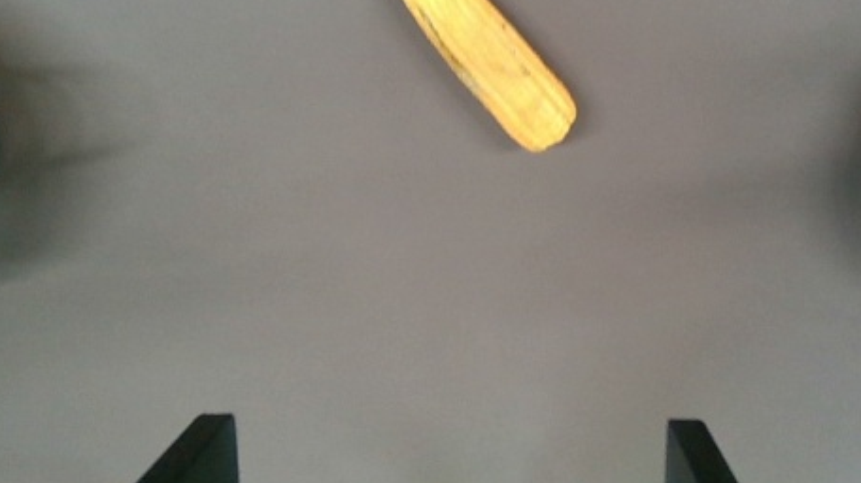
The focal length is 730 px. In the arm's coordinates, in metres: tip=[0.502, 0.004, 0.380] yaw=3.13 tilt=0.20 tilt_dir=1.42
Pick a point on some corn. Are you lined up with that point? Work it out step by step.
Corn: at (491, 59)
Spot straight below the gripper: (498, 103)
Offset right in the image ≈ -0.004 m
Offset up in the image ≈ 0.029 m
Image right, in the arm's axes = (cos(yaw), sin(yaw)) = (cos(3.13), sin(3.13)) = (-1.000, 0.012)
Image up, in the arm's axes = (-sin(yaw), cos(yaw)) = (-0.012, -1.000)
Move = offset right · image right + offset up · image up = -0.004 · (-1.000, 0.012) + 0.029 · (-0.012, -1.000) = (0.004, -0.029) m
New position = tip + move = (0.502, 0.004) + (0.004, -0.029) = (0.506, -0.025) m
Distance to move = √(0.004² + (-0.029)²) = 0.029 m
Lined up (within 0.02 m)? 0.029 ≥ 0.02, so no
